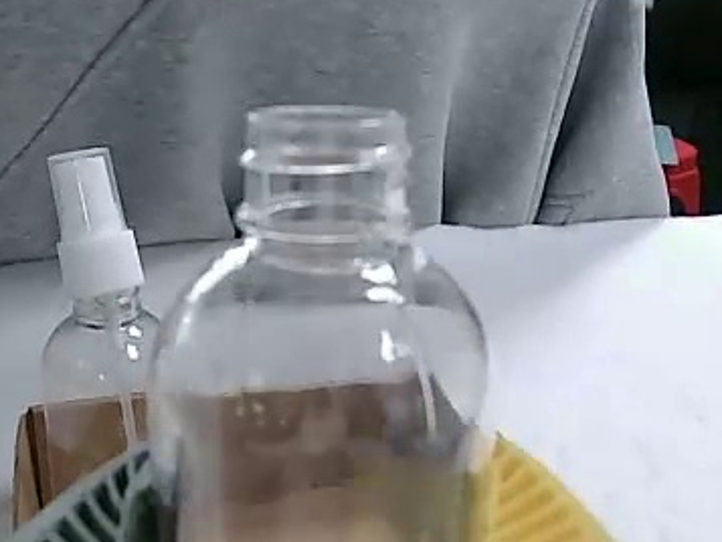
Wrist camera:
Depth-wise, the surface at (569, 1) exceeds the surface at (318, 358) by 13 inches.
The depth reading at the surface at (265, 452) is 4 inches.
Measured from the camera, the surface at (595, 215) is 22 inches away.
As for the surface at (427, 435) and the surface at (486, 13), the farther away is the surface at (486, 13).
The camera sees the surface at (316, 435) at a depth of 4 inches.
